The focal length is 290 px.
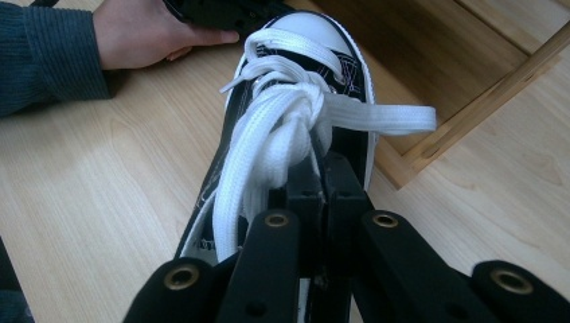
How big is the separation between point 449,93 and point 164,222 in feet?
0.96

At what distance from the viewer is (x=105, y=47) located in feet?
0.81

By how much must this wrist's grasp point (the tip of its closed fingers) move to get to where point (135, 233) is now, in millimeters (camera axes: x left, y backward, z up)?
(136, -136, -55)

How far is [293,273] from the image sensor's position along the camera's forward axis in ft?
0.18

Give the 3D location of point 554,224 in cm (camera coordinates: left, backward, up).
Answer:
(-22.8, -24.5, -5.3)

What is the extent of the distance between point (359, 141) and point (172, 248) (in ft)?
0.59

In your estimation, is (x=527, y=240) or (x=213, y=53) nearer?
(x=527, y=240)

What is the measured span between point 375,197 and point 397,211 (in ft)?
0.07

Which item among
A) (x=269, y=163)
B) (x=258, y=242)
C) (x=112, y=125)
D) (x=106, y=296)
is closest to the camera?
(x=258, y=242)

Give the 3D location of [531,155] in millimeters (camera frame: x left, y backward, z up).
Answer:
(-228, -268, 5)

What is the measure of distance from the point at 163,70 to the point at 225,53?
6.8cm

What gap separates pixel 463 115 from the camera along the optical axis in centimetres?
27.4

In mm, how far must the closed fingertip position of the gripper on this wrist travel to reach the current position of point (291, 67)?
56

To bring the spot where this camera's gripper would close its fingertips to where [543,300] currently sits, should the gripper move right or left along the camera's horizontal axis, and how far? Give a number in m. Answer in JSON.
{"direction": "right", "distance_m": 0.036}

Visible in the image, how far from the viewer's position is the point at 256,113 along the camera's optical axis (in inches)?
3.70

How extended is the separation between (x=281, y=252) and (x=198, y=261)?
0.02m

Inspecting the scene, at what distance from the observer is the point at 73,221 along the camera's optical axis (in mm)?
253

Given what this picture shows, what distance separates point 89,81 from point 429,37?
341mm

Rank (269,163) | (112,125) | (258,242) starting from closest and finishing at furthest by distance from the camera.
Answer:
1. (258,242)
2. (269,163)
3. (112,125)

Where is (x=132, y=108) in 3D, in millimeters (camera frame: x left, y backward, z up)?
(153, -293, 53)

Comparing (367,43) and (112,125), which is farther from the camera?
(367,43)

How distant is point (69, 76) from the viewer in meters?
0.25

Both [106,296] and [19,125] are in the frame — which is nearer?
[106,296]

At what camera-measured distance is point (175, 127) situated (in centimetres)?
28.5

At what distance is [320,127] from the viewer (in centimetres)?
10.9

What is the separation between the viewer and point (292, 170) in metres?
0.09

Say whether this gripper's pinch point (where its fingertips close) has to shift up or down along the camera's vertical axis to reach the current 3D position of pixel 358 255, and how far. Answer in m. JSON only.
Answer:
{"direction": "down", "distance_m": 0.018}
